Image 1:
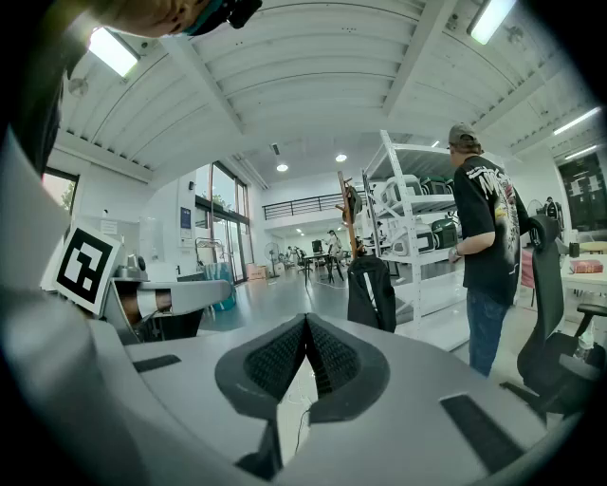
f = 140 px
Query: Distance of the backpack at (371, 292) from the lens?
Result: 3 ft
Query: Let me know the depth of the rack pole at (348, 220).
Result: 3 ft
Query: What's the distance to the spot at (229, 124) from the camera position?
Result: 4 ft
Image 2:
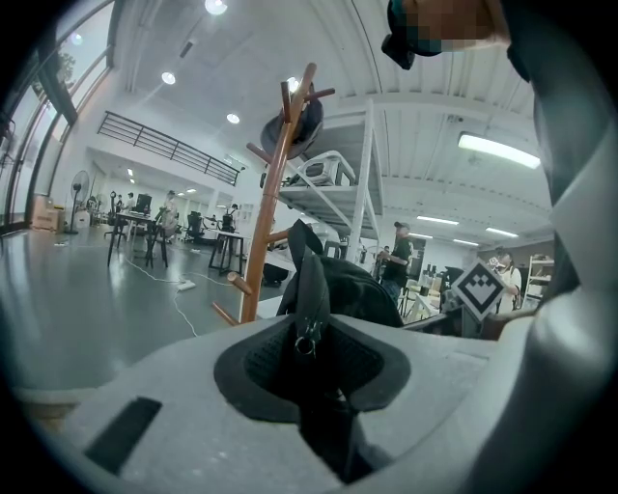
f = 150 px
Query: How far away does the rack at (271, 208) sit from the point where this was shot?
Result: 1 ft
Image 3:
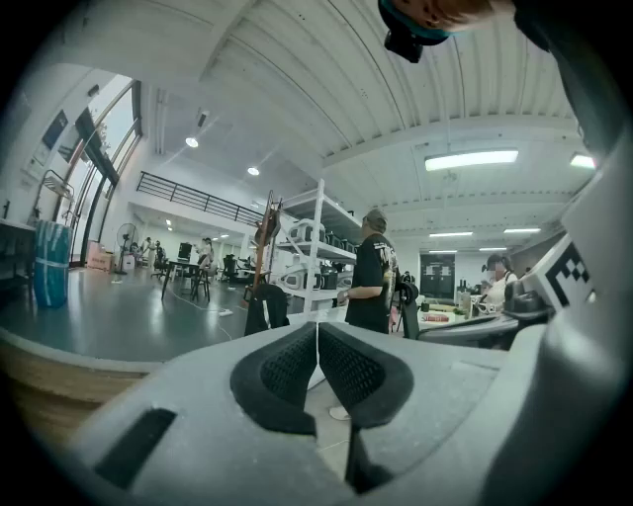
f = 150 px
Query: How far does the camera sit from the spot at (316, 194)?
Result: 4 ft
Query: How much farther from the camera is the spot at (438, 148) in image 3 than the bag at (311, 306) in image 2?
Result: 4 ft
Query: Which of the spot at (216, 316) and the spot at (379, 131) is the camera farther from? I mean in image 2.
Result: the spot at (379, 131)
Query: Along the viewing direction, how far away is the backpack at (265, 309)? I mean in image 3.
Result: 3 ft
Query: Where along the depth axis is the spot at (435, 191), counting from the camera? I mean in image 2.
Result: 8 ft
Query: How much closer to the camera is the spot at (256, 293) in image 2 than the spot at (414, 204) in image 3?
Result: 9 ft
